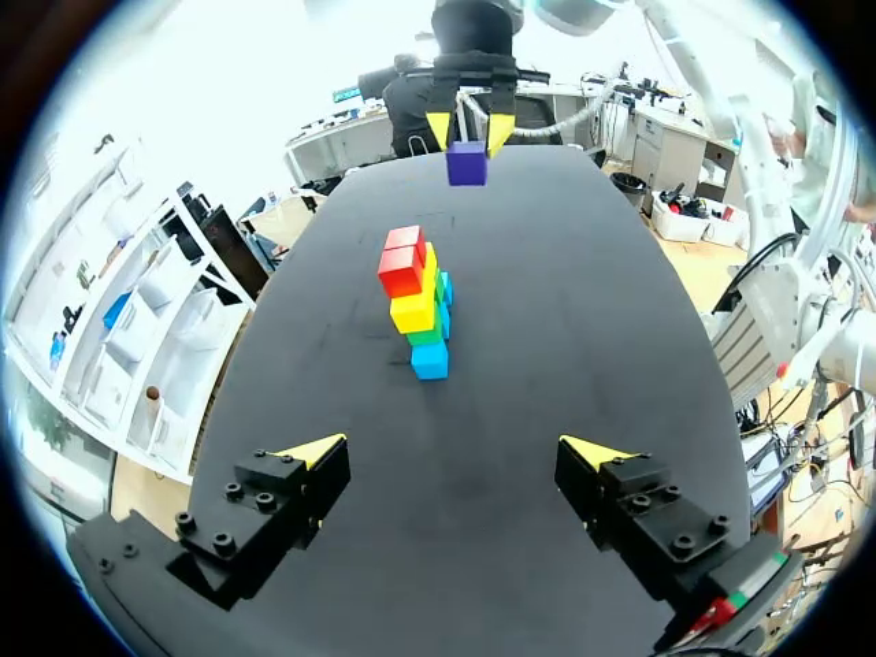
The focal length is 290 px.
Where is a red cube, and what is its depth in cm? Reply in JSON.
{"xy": [400, 273], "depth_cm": 22.1}
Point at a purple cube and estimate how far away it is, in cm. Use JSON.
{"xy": [467, 156], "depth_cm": 18.9}
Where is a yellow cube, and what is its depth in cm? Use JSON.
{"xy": [412, 311], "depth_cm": 23.2}
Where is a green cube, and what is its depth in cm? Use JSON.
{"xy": [430, 336], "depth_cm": 26.4}
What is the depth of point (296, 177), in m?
2.372
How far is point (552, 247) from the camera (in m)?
0.385
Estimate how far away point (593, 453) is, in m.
0.082
